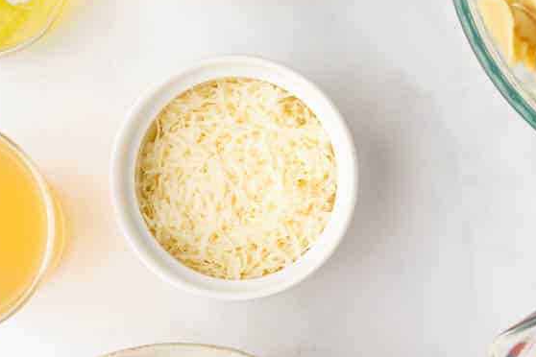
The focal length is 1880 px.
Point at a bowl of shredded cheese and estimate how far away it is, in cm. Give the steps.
Location: (235, 179)
Endpoints: (115, 204), (354, 152)
Apparent size = √((354 − 115)² + (204 − 152)²) = 245 px
True size ≈ 9.1 cm
Distance from the camera = focal length × true size / apparent size = 1880 × 9.1 / 245 = 69.8 cm
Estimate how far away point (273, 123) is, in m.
0.700
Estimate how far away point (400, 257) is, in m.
0.726
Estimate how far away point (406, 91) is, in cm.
72.4
